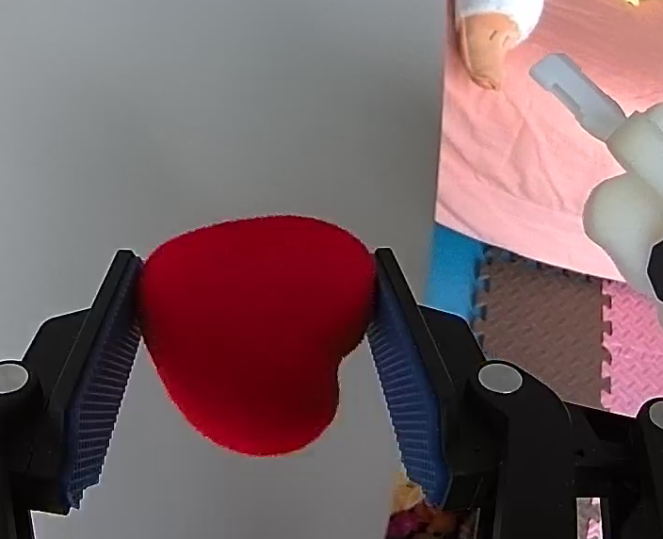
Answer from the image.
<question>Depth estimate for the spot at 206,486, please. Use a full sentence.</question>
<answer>The spot at 206,486 appears at a camera distance of 18.9 centimetres.</answer>
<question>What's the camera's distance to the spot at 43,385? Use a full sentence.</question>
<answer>The spot at 43,385 lies at roughly 7.8 centimetres from the camera.</answer>
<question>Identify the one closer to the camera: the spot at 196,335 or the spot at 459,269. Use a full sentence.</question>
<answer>In this photo, of the spot at 196,335 and the spot at 459,269, the one closer to the camera is the spot at 196,335.</answer>
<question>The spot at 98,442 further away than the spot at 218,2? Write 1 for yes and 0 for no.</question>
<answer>0</answer>
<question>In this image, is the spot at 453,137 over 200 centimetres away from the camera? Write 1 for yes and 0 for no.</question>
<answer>0</answer>
